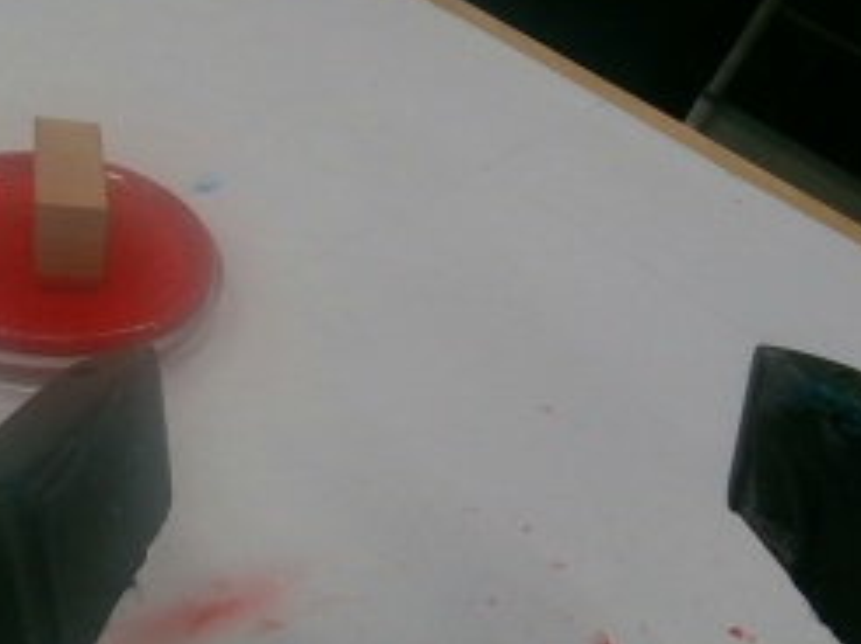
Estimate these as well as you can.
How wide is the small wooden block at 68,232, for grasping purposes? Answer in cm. approx. 1.4 cm
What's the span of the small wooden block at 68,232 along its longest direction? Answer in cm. approx. 3.9 cm
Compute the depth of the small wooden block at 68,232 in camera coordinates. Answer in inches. approx. 6.6 in
